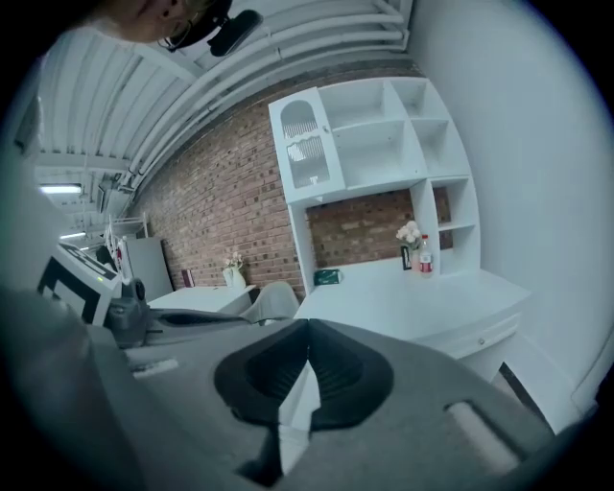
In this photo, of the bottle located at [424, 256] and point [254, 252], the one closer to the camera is the bottle located at [424, 256].
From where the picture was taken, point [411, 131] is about 541 mm away.
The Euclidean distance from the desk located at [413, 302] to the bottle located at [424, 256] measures 292 mm.
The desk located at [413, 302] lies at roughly 494 mm from the camera.
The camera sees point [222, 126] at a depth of 1157 mm.
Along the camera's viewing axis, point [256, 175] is 1127 mm out.
